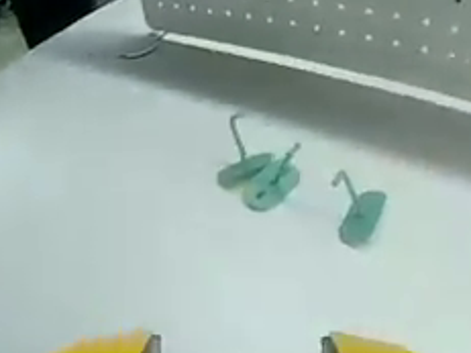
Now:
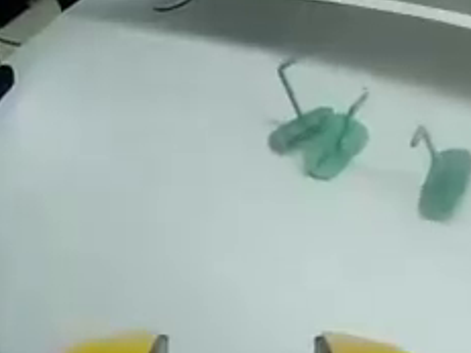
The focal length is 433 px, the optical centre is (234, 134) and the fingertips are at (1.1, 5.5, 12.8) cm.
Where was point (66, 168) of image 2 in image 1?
[37, 192]
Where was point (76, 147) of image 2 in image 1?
[47, 175]
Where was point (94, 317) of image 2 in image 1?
[65, 325]
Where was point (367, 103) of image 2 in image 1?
[300, 151]
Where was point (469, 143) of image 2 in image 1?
[385, 187]
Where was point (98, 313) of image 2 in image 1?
[71, 320]
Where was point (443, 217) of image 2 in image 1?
[360, 246]
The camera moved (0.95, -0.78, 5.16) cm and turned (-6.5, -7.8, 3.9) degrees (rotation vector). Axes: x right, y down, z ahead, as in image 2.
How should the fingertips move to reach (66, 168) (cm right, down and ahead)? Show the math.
In image 1: (37, 192)
Lens distortion: too large to triangulate
Depth ≈ 31.4 cm
Right of the camera ≈ -13.0 cm
Down from the camera ≈ 2.6 cm
From the fingertips = (right, down, depth) − fingertips = (-13.0, 2.6, 31.4) − (1.1, 5.5, 12.8) = (-14.1, -2.9, 18.6) cm
Would the fingertips close on that exact spot? no
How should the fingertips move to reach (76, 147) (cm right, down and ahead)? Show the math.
In image 1: (47, 175)
Lens distortion: too large to triangulate
Depth ≈ 32.9 cm
Right of the camera ≈ -12.6 cm
Down from the camera ≈ 1.1 cm
From the fingertips = (right, down, depth) − fingertips = (-12.6, 1.1, 32.9) − (1.1, 5.5, 12.8) = (-13.7, -4.4, 20.1) cm
Would the fingertips close on that exact spot? no
